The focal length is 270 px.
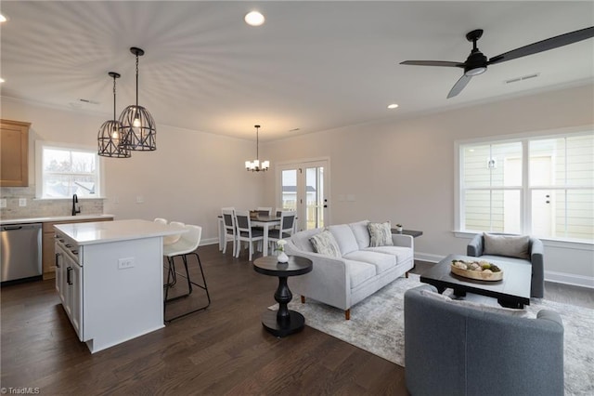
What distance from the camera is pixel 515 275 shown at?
105 inches

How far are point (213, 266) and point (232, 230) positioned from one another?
1.05m

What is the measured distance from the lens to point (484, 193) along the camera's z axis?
4.64 metres

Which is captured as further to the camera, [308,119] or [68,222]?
[308,119]

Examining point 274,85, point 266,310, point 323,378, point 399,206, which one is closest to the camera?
point 323,378

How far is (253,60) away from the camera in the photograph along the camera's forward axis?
311cm

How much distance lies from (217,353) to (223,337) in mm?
237

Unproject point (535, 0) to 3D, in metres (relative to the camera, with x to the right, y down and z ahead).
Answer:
(1.95, -1.61, 2.17)

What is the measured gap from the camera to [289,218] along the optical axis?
18.3 ft

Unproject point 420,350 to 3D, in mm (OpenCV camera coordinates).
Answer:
(740, 912, 1587)

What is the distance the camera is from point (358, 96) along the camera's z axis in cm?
430

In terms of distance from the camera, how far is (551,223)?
409 cm

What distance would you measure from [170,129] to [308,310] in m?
5.15

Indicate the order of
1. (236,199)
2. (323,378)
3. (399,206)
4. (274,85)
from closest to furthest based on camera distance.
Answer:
(323,378), (274,85), (399,206), (236,199)

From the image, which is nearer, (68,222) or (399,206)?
(68,222)

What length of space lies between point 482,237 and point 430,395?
3243 mm

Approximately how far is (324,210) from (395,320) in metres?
4.17

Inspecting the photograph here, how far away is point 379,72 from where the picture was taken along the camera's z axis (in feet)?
11.4

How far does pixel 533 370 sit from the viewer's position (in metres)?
1.25

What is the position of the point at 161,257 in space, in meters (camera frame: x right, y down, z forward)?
(-1.35, 0.60, 2.67)

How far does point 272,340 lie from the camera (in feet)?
7.98

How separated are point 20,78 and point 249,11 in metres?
3.55

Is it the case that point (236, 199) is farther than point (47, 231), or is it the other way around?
point (236, 199)
